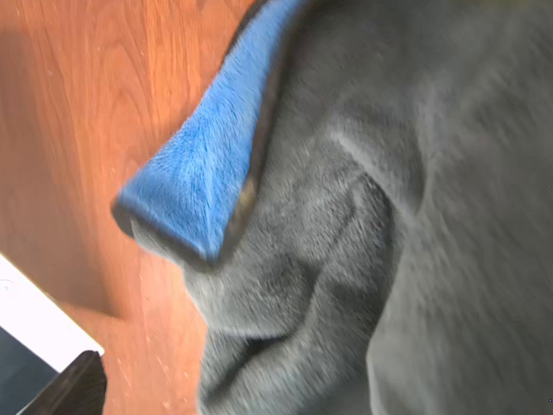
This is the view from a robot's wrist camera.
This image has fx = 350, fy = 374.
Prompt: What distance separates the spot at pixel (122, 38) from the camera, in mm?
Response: ~180 mm

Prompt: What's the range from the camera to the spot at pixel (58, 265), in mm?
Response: ~261 mm

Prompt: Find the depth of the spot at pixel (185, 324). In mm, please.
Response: ~229 mm

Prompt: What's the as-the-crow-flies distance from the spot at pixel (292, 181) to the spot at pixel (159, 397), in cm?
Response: ~20.7 cm

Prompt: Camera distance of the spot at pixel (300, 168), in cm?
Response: ~14.4 cm

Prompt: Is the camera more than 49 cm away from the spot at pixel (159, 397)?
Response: Nope

